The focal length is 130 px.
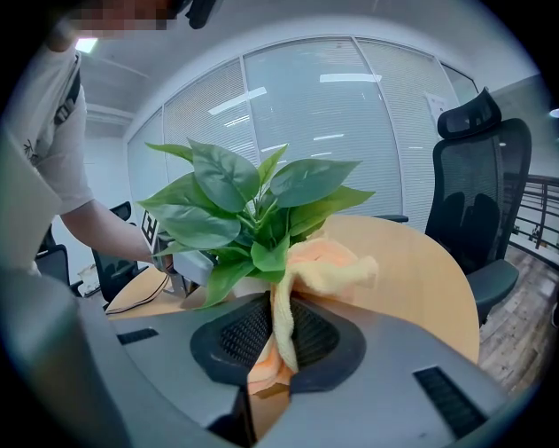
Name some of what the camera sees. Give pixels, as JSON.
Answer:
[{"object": "table", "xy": [420, 278]}, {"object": "yellow-orange cloth", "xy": [327, 265]}]

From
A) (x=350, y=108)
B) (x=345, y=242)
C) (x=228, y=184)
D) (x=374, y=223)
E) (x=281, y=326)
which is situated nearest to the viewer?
(x=281, y=326)

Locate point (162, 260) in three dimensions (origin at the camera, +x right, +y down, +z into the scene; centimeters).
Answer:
(-15.7, 4.9, 14.3)

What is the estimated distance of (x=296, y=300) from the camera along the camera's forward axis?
0.092 meters

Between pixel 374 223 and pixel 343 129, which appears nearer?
pixel 374 223

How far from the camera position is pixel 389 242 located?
0.304 m

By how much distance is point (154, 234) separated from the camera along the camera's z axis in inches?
5.56

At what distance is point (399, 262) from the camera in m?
0.219

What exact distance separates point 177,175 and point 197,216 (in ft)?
5.289

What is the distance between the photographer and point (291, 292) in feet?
0.325

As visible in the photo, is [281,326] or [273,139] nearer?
[281,326]

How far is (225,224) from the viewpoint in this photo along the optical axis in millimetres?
107

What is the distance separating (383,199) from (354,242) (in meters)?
0.867

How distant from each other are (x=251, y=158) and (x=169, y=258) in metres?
1.064

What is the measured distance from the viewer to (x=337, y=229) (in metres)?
0.492

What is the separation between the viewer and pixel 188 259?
118mm

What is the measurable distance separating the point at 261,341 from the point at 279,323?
0.020 m

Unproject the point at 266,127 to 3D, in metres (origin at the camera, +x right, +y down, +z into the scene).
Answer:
(-0.107, -0.781, 0.944)
